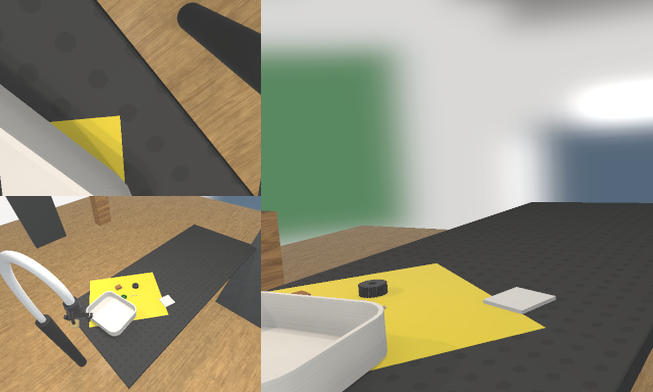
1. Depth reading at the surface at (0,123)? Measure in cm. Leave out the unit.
22.3
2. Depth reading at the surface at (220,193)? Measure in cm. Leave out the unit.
32.1
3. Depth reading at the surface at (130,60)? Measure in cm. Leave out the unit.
26.5
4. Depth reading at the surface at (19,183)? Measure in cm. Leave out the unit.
29.3
